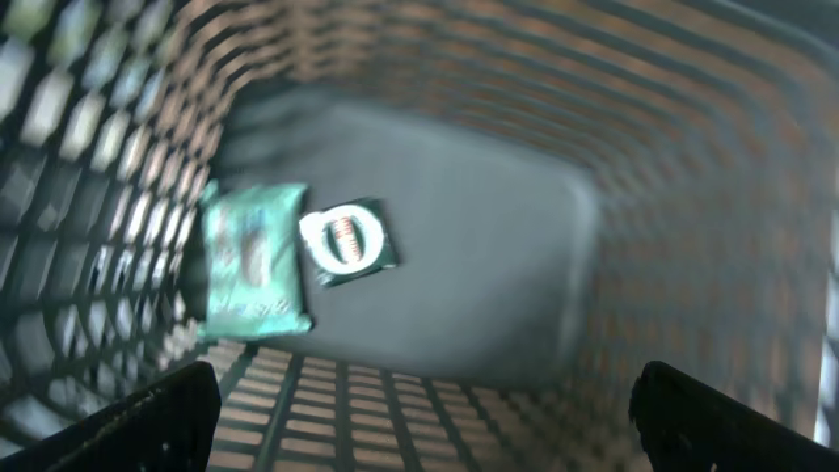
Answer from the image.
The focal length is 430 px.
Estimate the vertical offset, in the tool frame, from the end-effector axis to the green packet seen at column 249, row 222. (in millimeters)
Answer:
The up/down move of the end effector in its own frame that lines it up with the green packet seen at column 249, row 222 is 65 millimeters down.
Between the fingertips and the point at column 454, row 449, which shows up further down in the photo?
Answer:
In the photo, the point at column 454, row 449 appears further down.
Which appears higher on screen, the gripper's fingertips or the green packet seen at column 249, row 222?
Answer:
In the picture, the green packet seen at column 249, row 222 appears higher than the gripper's fingertips.
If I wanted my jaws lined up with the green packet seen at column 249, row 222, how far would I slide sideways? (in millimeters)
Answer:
136 millimeters left to line up with the green packet seen at column 249, row 222.
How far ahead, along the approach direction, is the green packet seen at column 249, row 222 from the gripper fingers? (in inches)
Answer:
Estimated 9.2 inches.
